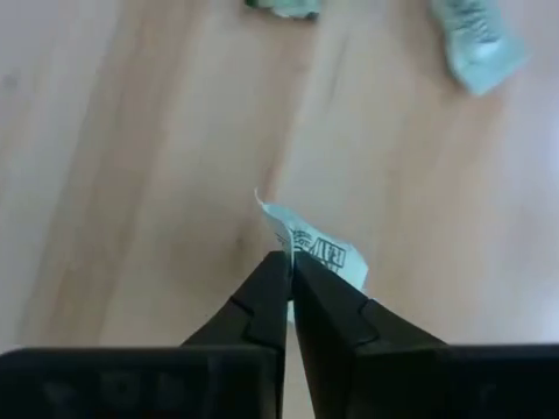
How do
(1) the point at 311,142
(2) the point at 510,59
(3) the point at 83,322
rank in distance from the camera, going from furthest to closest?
(2) the point at 510,59 > (1) the point at 311,142 > (3) the point at 83,322

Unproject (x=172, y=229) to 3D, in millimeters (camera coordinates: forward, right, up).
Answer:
(130, -37, -7)

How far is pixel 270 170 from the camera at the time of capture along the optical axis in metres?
0.140

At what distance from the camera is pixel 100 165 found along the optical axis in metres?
0.127

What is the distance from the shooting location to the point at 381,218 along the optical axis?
0.147m

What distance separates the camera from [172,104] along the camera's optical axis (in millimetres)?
134

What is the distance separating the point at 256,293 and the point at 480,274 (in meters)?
0.113

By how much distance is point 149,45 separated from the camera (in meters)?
0.135

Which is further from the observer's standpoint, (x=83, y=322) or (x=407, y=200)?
(x=407, y=200)

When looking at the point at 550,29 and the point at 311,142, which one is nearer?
the point at 311,142

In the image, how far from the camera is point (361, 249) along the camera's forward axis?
0.144 meters

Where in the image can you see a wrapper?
[320, 249]

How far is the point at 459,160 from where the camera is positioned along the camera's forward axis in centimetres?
15.8

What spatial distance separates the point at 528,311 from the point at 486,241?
0.033 m

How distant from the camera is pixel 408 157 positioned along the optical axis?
15.3cm

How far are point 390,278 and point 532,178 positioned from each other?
7.9 centimetres

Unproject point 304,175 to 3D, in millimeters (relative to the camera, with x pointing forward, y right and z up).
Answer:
(142, 9, 13)

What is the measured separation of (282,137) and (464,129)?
0.254 feet
